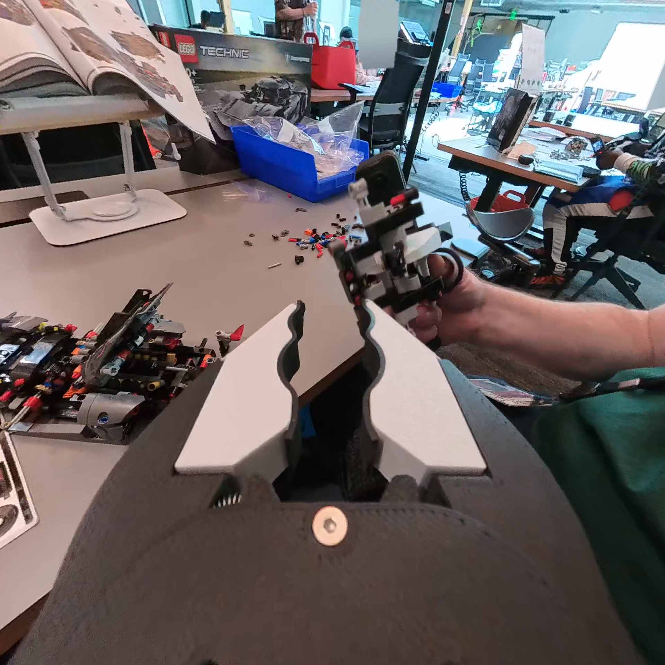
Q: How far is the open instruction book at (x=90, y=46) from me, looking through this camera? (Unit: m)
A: 0.384
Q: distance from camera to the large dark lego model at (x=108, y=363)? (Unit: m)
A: 0.212
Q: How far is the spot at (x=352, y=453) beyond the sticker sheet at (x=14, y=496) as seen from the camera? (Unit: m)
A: 0.153
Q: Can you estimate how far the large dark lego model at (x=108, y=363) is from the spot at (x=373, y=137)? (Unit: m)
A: 2.757
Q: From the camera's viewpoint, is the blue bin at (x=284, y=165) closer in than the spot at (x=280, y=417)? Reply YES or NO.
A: NO
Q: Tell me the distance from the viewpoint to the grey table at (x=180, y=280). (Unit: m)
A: 0.416
